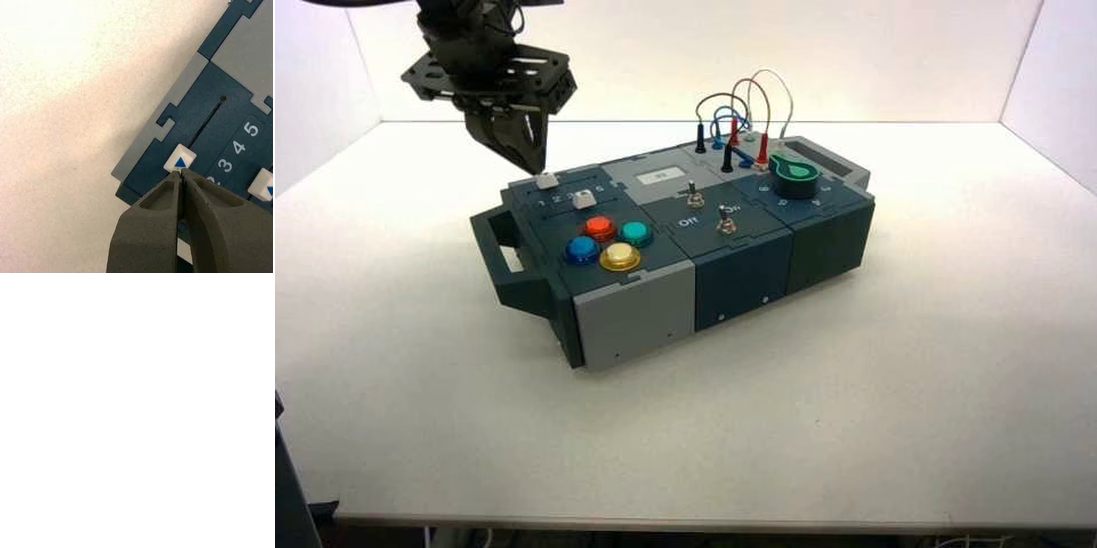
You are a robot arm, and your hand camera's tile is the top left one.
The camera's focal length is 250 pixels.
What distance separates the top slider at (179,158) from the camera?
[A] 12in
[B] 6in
[B] 6in
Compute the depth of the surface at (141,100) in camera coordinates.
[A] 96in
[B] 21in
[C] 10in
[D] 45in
[C] 10in
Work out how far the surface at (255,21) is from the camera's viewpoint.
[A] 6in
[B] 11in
[A] 6in
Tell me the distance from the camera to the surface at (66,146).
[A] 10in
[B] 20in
[A] 10in
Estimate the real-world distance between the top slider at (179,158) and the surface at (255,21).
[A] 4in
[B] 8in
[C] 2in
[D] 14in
[A] 4in
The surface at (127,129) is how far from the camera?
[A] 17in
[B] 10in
[B] 10in
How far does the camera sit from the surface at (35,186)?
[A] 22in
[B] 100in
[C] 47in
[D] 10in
[D] 10in
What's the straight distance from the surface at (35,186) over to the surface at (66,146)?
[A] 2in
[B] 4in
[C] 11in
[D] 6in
[A] 2in
